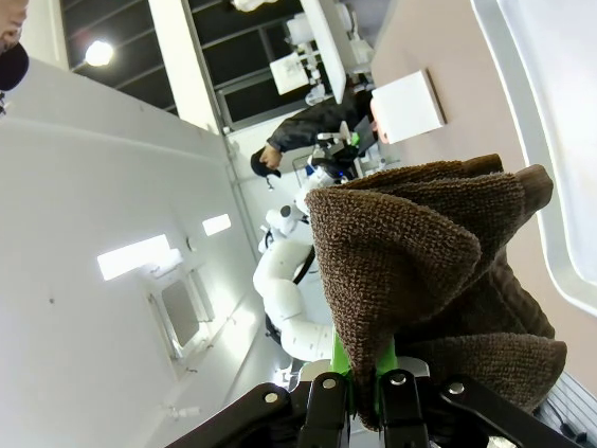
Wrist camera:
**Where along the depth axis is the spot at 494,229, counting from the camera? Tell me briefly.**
The spot at 494,229 is at a depth of 11.7 cm.

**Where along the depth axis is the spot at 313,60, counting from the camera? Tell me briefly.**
The spot at 313,60 is at a depth of 476.1 cm.

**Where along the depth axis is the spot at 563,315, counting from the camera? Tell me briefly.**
The spot at 563,315 is at a depth of 37.8 cm.

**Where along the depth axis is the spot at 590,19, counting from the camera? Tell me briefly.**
The spot at 590,19 is at a depth of 20.0 cm.

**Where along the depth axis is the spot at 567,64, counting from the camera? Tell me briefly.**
The spot at 567,64 is at a depth of 25.4 cm.

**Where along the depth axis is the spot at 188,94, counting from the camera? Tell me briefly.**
The spot at 188,94 is at a depth of 608.8 cm.

